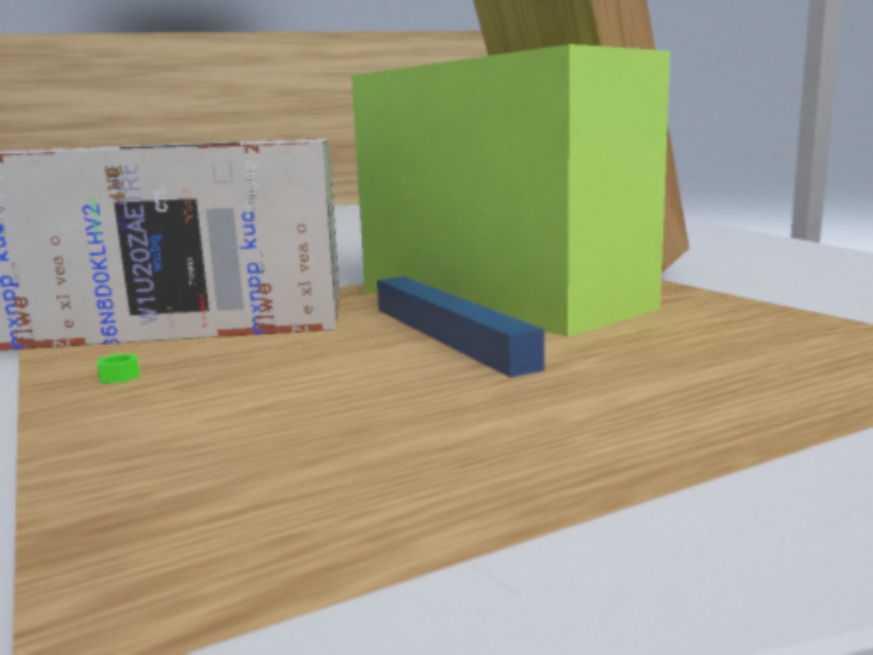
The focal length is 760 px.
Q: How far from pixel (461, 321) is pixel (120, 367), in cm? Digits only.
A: 12
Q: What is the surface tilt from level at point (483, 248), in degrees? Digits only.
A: 90
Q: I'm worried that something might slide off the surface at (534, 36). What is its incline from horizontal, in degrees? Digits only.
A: 69
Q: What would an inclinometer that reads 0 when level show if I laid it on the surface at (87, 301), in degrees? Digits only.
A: 90
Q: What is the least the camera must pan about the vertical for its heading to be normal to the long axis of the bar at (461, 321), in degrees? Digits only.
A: 64
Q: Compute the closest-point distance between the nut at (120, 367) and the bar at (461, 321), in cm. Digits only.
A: 11
